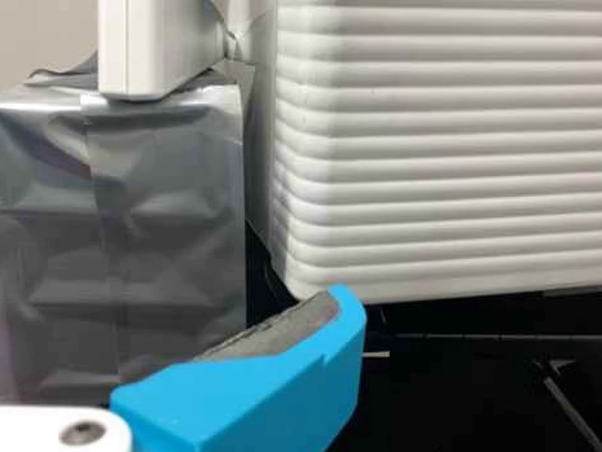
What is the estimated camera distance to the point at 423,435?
0.371 m

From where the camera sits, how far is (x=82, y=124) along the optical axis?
0.584 feet

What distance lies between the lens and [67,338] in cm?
20.8

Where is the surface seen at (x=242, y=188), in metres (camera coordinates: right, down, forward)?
(-0.020, -0.013, 0.193)

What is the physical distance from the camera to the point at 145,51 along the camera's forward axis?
168mm

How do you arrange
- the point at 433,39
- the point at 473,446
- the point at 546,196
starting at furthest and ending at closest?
the point at 473,446 → the point at 546,196 → the point at 433,39

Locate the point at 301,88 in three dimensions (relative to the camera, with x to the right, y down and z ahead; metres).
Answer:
(0.000, -0.043, 0.179)

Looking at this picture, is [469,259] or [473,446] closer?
[469,259]

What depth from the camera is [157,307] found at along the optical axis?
0.208 m

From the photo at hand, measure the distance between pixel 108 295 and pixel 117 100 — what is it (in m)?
0.072

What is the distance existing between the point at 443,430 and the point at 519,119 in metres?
0.247

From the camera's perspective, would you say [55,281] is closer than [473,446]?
Yes

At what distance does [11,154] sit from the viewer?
179 mm

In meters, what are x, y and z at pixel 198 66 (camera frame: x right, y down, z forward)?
(-0.042, -0.065, 0.230)

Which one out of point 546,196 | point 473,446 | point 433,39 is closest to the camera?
point 433,39

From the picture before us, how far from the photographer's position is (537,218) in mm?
207

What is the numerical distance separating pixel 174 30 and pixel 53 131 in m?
0.051

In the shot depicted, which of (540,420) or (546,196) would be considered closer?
(546,196)

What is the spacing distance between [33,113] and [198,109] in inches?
2.05

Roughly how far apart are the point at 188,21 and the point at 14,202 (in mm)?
90

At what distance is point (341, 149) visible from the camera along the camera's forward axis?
0.592 feet

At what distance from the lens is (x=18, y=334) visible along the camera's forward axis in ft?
0.675

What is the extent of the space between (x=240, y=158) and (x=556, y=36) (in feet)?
0.349
